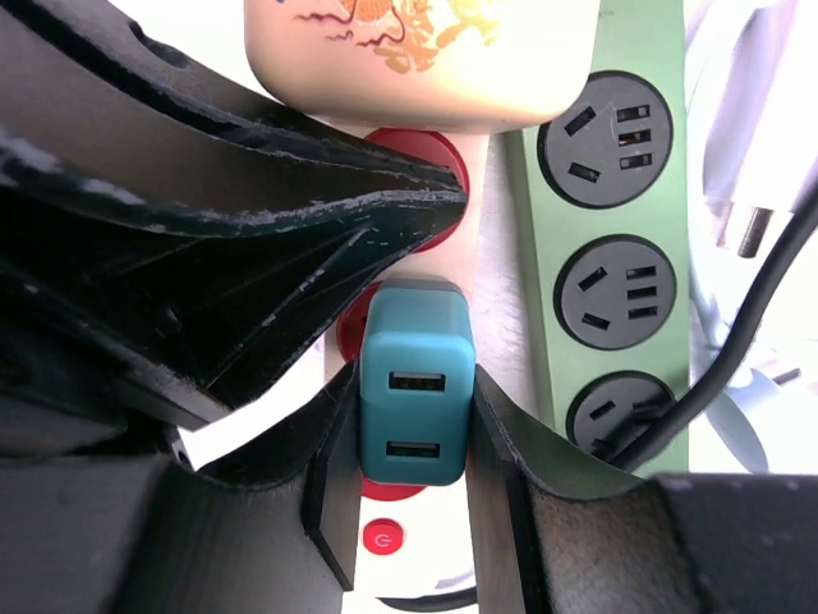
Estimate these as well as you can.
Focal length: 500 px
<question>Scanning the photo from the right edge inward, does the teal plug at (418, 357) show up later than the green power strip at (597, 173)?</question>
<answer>yes</answer>
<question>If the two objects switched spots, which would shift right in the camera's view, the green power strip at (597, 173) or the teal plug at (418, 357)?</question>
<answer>the teal plug</answer>
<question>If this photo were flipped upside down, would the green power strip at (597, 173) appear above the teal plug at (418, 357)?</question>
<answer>no</answer>
